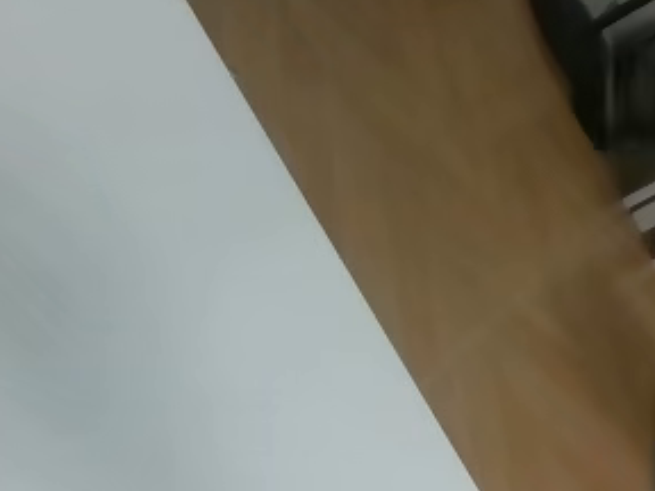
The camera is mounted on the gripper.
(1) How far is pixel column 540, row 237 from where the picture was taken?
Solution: Approx. 249.6 centimetres.
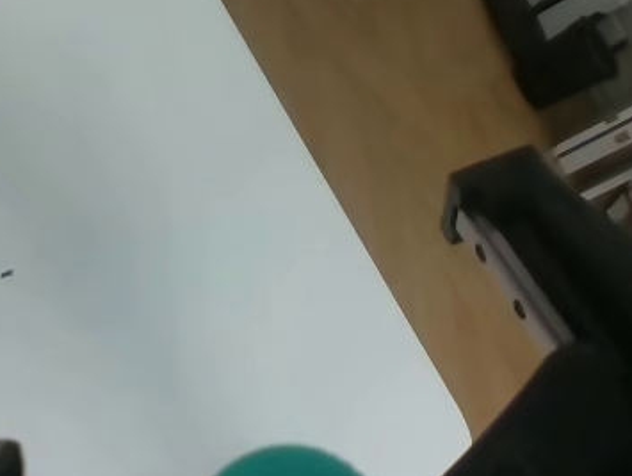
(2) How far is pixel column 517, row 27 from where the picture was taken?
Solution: Approx. 303.3 centimetres.
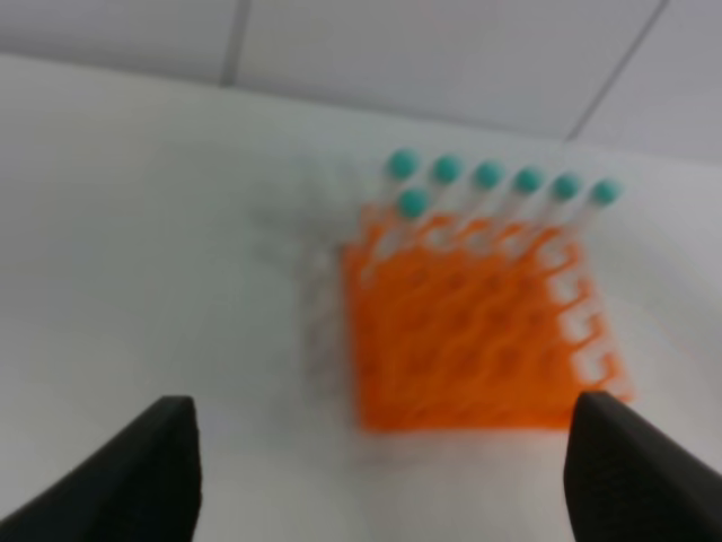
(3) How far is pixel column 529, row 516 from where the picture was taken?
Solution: Approx. 43.7 centimetres.
